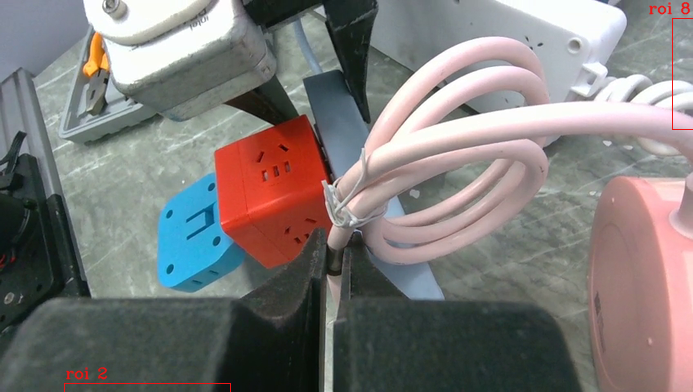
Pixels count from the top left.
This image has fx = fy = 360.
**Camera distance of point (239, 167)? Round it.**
19 cm.

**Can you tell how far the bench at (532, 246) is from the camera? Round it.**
21 cm.

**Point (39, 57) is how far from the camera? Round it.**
51 cm.

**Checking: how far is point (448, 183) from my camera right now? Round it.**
24 cm.

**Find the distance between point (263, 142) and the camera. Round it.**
20 cm.

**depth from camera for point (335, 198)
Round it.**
11 cm.

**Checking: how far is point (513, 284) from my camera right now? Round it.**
20 cm.

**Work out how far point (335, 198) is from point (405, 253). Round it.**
4 cm.

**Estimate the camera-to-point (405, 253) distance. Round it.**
14 cm.

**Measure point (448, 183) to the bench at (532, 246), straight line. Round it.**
6 cm.

